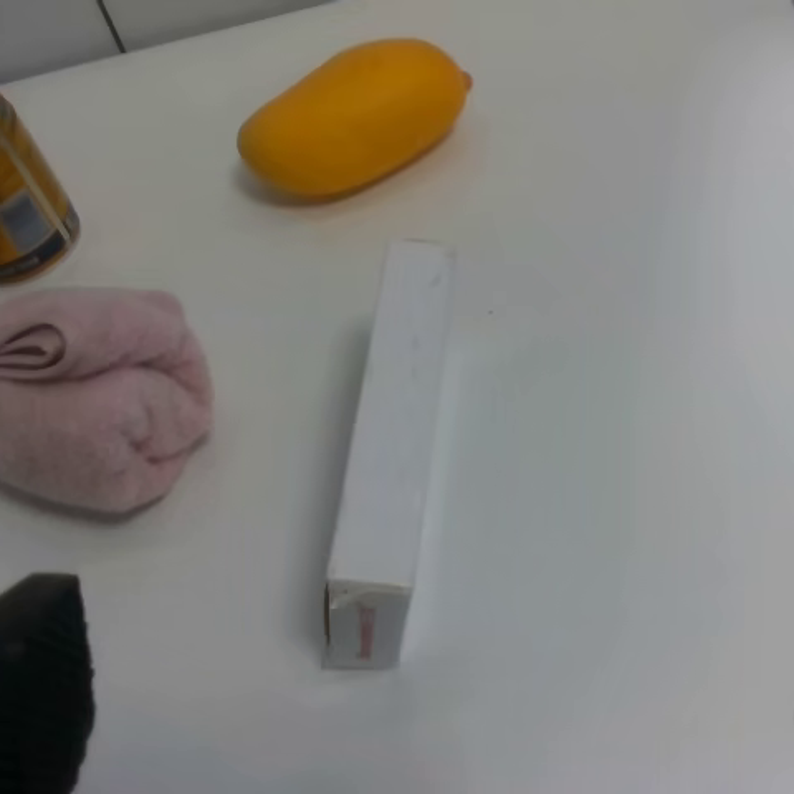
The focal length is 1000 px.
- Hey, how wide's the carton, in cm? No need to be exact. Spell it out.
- three centimetres
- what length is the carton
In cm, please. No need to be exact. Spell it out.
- seventeen centimetres
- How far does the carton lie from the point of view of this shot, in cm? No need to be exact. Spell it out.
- thirty-six centimetres
